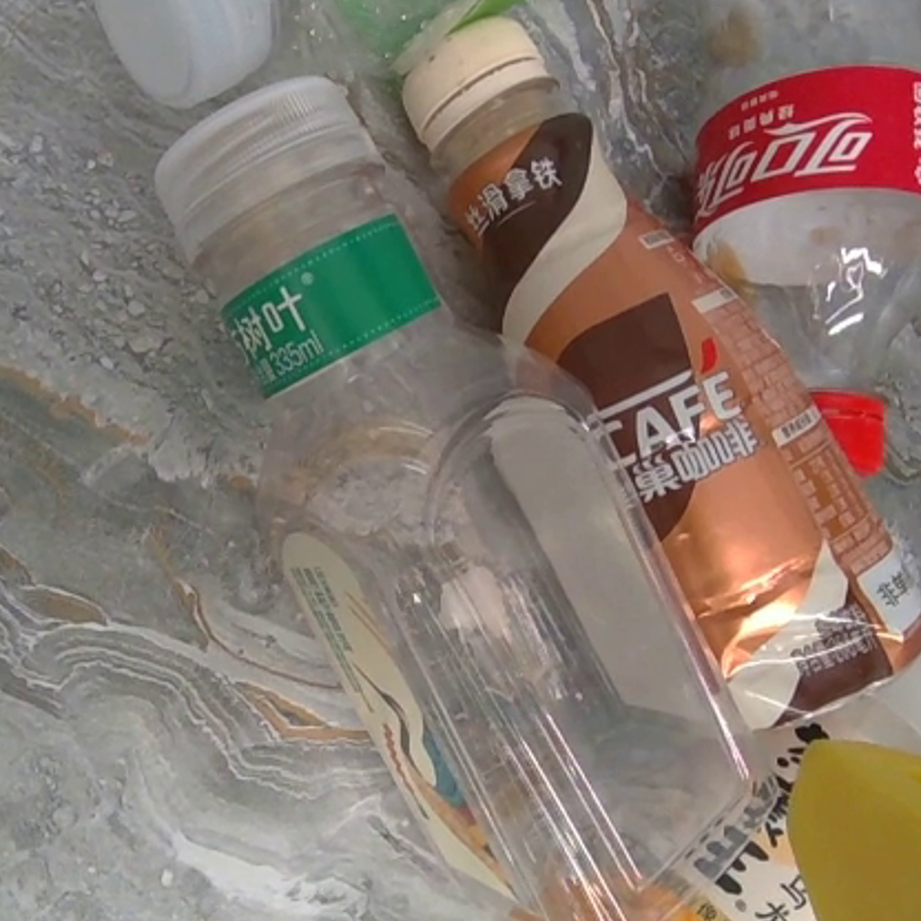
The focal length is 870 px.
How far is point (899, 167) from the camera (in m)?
0.20
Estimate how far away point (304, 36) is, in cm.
20.4
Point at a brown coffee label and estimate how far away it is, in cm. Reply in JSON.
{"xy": [784, 561], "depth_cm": 17.1}
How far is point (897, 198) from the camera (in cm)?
19.8
